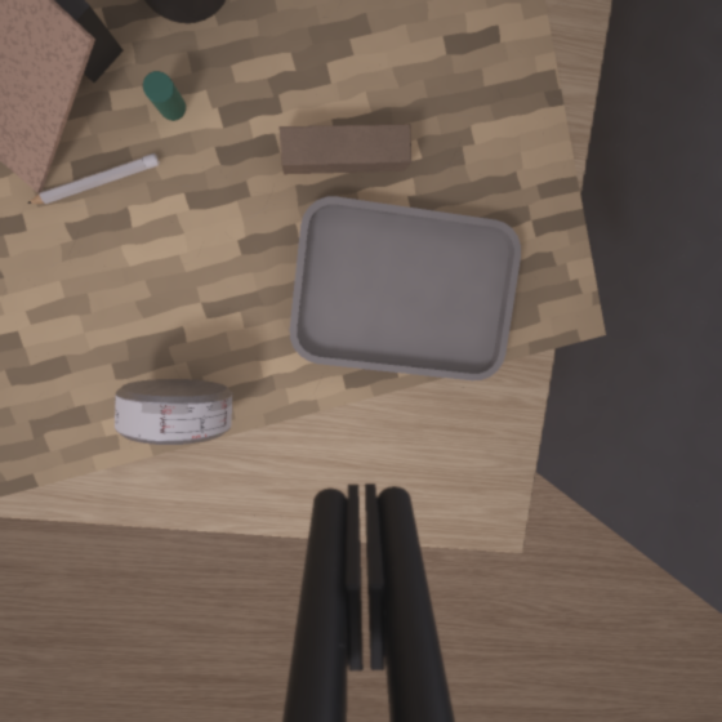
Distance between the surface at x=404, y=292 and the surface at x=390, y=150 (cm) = 11.5
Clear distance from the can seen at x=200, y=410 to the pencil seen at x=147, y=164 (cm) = 15.7
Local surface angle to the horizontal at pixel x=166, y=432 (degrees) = 7
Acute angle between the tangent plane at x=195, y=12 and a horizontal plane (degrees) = 90
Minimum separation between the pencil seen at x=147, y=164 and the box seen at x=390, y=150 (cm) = 9.9
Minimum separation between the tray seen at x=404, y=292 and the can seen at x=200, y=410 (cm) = 6.2
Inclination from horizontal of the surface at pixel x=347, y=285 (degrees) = 0
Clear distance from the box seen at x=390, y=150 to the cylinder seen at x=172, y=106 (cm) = 7.8
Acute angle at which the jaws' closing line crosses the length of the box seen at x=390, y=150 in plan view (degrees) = 1
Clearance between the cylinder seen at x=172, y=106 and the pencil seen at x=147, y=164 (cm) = 3.0
